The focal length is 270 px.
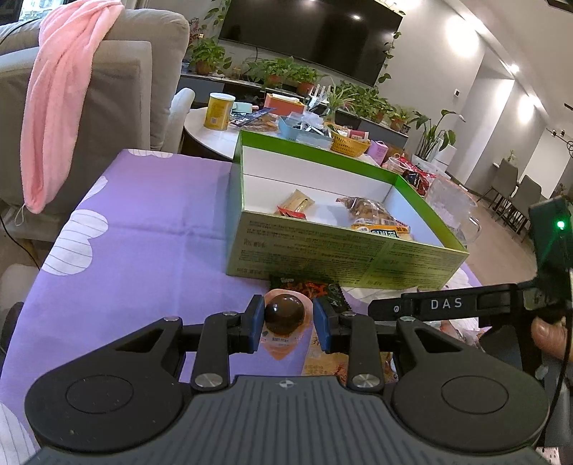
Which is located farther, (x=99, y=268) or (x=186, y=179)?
(x=186, y=179)

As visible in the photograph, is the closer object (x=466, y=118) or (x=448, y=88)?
(x=448, y=88)

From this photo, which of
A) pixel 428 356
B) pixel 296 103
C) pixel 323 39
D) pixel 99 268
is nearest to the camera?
pixel 428 356

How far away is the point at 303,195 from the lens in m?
0.380

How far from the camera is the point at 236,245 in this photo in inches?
8.44

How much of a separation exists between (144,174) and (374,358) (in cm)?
34.8

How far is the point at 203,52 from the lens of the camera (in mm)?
1764

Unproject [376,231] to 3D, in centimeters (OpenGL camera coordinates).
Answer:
(9.7, 0.9, -27.9)

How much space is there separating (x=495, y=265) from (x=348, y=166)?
8.376 feet

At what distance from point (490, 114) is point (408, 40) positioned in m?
2.199

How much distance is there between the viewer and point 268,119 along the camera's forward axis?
3.240 feet

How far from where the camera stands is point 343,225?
14.42 inches

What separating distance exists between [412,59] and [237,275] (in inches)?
125.73

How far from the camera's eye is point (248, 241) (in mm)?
213

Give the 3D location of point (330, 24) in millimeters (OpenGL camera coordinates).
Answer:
(420, 2020, -1889)

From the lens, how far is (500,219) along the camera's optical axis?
138.19 inches

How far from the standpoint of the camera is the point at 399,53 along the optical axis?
217.8 cm

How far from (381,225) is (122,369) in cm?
27.4

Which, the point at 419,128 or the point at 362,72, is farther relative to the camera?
the point at 419,128

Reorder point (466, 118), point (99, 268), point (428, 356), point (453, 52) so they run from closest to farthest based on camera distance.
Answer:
point (428, 356), point (99, 268), point (453, 52), point (466, 118)

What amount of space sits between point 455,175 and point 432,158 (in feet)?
4.289

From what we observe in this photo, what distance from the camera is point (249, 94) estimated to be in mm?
2084

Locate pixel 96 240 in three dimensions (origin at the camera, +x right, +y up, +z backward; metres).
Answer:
(-0.178, -0.001, -0.207)
